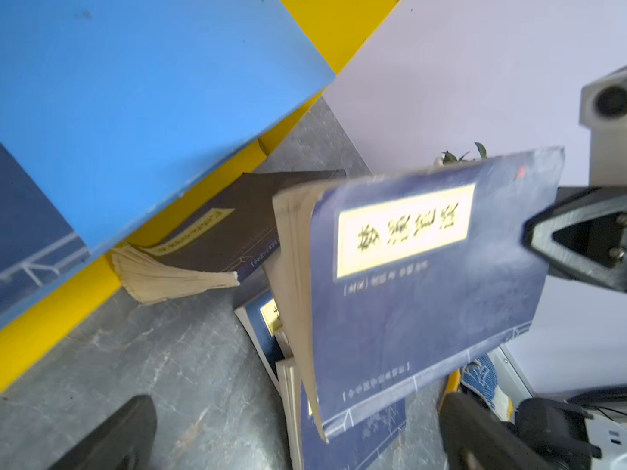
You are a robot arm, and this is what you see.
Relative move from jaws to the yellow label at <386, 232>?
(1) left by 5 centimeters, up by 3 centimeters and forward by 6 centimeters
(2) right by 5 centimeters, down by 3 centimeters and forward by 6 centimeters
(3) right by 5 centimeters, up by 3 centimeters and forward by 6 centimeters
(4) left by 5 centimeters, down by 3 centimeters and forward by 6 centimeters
(3) right by 5 centimeters, up by 3 centimeters and forward by 6 centimeters
